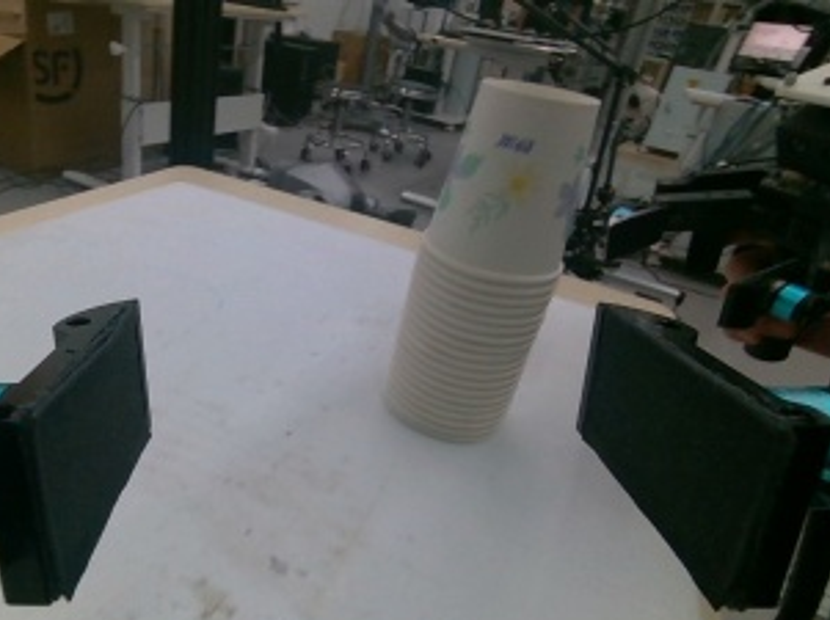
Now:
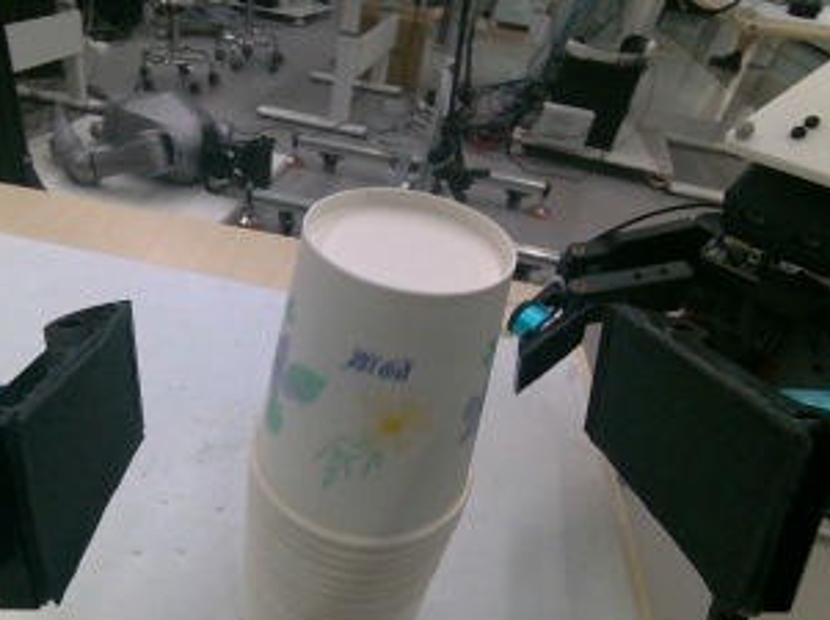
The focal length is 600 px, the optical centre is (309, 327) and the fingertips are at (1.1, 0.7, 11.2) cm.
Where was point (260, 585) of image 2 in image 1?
[409, 335]
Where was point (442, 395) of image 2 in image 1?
[549, 170]
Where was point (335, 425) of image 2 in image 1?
[483, 188]
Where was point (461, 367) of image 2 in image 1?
[563, 156]
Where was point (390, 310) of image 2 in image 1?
[524, 109]
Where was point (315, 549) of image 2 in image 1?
[456, 283]
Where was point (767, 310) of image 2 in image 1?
[806, 217]
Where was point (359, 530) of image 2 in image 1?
[487, 266]
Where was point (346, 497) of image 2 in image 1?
[483, 239]
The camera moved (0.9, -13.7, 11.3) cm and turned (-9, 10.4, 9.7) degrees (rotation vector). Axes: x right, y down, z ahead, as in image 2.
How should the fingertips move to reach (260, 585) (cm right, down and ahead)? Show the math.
Match in image 1: (409, 335)
Lens distortion: small
Without the rotation = (409, 335) rotated by (9, -10.4, -9.7) degrees = (292, 233)
Disparity in y = 233 - 585 = -352 px
Pixels from centre = 233 - 327 = -94 px
Depth = (focal length × move down - pixels from centre × move ahead) / disparity = (600 × (-13.7) - (-94) × 11.3) / (-352) = (-8220 - (-1062.2)) / (-352) = -7157.8 / (-352) = 20.3 cm
Right of the camera = (x - centre x) × depth / focal length = (260 - 309) × 20.3 / 600 = -1.7 cm
Down from the camera = (y - centre y) × depth / focal length = (585 - 327) × 20.3 / 600 = 8.7 cm
From the fingertips = (right, down, depth) - fingertips = (-1.7, 8.7, 20.3) - (1.1, 0.7, 11.2) = (-2.8, 8.0, 9.1) cm
Between the fingers? no
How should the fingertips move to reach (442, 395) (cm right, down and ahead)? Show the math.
Match in image 1: (549, 170)
Lens distortion: small
Without the rotation = (549, 170) rotated by (9, -10.4, -9.7) degrees = (403, 45)
Disparity in y = 45 - 395 = -350 px
Pixels from centre = 45 - 327 = -282 px
Depth = (focal length × move down - pixels from centre × move ahead) / disparity = (600 × (-13.7) - (-282) × 11.3) / (-350) = (-8220 - (-3186.6)) / (-350) = -5033.4 / (-350) = 14.4 cm
Right of the camera = (x - centre x) × depth / focal length = (442 - 309) × 14.4 / 600 = 3.2 cm
Down from the camera = (y - centre y) × depth / focal length = (395 - 327) × 14.4 / 600 = 1.6 cm
From the fingertips = (right, down, depth) - fingertips = (3.2, 1.6, 14.4) - (1.1, 0.7, 11.2) = (2.1, 0.9, 3.2) cm
Between the fingers? no
